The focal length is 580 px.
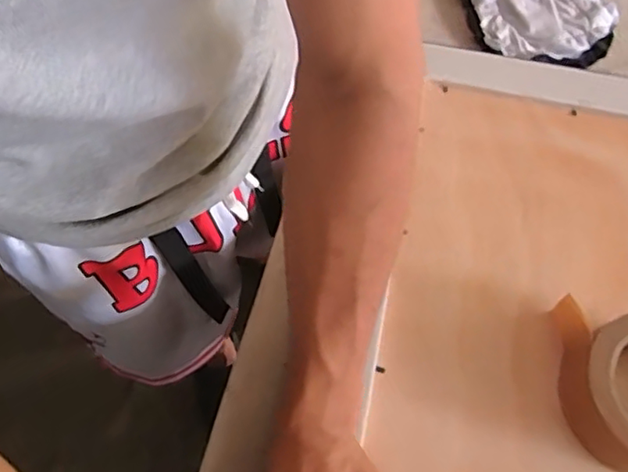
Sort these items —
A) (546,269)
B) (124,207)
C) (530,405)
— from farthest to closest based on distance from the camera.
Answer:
(546,269), (530,405), (124,207)

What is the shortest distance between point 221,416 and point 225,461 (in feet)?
0.115

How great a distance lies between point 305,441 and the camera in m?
0.375

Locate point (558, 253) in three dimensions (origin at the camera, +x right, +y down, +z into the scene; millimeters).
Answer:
(202, 14, 513)

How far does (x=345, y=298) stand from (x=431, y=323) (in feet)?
0.542

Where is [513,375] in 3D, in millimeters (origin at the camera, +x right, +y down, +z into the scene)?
(149, 105, 466)

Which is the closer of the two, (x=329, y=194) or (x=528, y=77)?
(x=329, y=194)

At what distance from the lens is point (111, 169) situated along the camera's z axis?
357 mm

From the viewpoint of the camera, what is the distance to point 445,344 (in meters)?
0.476

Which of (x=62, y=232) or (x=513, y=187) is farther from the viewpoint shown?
(x=513, y=187)

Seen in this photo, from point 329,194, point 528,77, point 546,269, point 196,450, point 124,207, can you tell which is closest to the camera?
point 329,194

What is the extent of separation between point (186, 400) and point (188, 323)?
59.6 cm

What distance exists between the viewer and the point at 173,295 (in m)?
0.574

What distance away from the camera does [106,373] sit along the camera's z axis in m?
1.348

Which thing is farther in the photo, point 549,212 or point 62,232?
point 549,212

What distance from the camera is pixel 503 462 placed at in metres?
0.438

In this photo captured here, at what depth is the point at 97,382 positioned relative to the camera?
52.66 inches

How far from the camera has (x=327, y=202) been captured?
312 mm

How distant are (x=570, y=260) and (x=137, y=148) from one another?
366 millimetres

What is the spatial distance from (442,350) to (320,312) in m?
0.168

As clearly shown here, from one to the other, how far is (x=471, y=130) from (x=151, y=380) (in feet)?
1.536

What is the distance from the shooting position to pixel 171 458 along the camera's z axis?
1.151 m

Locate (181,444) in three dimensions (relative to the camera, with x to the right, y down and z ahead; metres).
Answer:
(-0.266, 0.411, 1.152)
